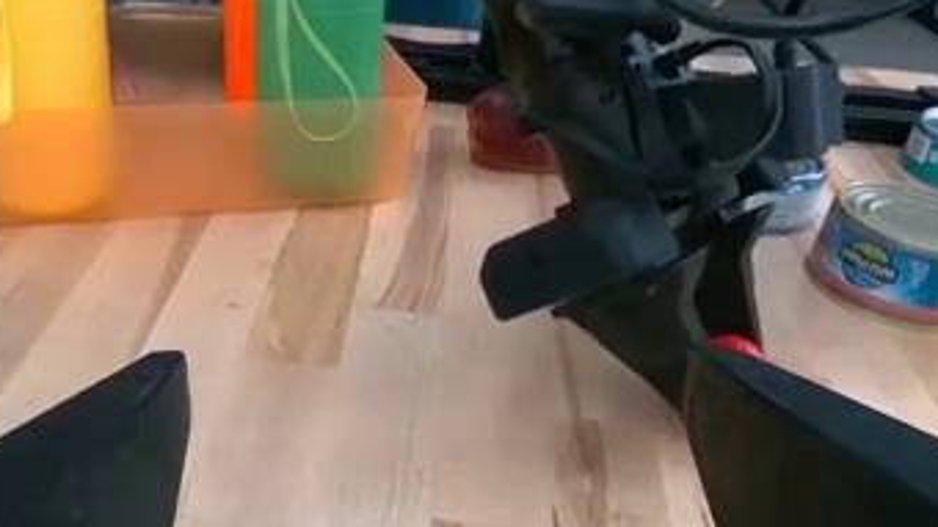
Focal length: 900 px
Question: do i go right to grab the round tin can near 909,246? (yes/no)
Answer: yes

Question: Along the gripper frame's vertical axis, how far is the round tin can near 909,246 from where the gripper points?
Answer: down: 9.9 cm

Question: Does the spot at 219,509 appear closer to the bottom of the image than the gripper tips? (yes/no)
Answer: yes

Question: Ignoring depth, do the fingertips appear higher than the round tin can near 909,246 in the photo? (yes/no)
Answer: no

